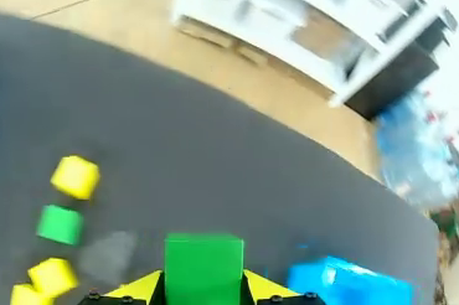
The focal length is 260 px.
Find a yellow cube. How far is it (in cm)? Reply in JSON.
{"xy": [75, 176], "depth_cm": 23.2}
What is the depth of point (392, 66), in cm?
113.8
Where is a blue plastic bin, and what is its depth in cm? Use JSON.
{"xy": [370, 303], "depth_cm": 29.1}
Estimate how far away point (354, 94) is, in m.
1.439
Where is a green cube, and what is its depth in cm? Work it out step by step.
Position in the image: (201, 262)
Edge pixels: (165, 275), (241, 275)
Apparent size = 241 - 165 = 76 px
Actual size: about 3.6 cm
Depth = focal length * actual size / apparent size = 260 * 3.6 / 76 = 12.3 cm
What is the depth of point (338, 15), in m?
0.984
